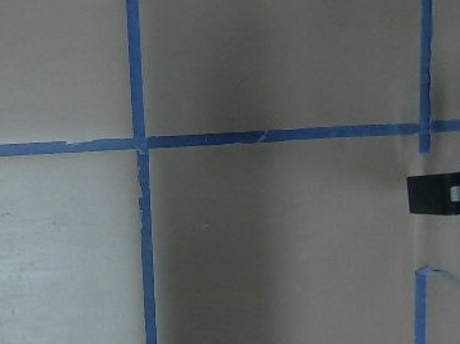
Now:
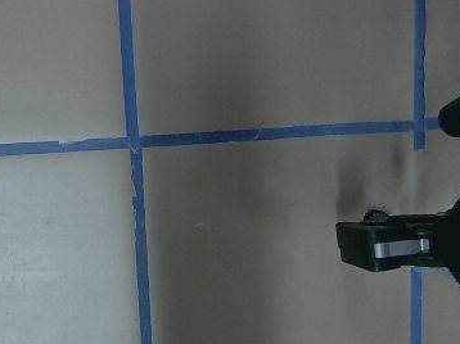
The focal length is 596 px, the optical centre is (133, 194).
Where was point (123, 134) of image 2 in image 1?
[130, 135]
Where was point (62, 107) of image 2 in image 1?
[69, 108]
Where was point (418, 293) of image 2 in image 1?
[422, 295]
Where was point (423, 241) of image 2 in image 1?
moved
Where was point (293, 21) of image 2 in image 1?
[300, 23]
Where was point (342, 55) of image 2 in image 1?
[349, 58]
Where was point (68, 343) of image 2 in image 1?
[74, 342]
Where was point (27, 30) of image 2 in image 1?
[36, 31]
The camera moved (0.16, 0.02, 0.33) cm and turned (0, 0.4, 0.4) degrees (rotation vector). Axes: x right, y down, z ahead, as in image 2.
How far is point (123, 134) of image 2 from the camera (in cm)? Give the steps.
In image 1: (130, 135)
Lens distortion: small
Without the rotation = (130, 135) rotated by (0, -0.4, -0.4) degrees = (125, 135)
Shift in x = 125 - 123 = 2 px, too small to triangulate
Depth ~ 49.3 cm
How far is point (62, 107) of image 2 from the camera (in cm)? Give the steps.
In image 1: (69, 108)
Lens distortion: small
Without the rotation = (69, 108) rotated by (0, -0.4, -0.4) degrees = (64, 108)
Shift in x = 64 - 62 = 2 px, too small to triangulate
Depth ~ 48.9 cm
